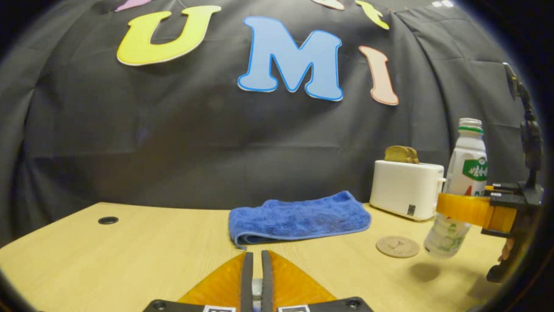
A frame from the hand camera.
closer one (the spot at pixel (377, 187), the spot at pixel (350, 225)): The spot at pixel (350, 225).
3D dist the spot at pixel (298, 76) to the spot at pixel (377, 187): 49.0 cm.
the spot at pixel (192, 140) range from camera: 50.6 cm.
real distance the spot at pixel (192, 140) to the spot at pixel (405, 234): 64.5 cm.
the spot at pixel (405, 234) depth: 36.8 cm.
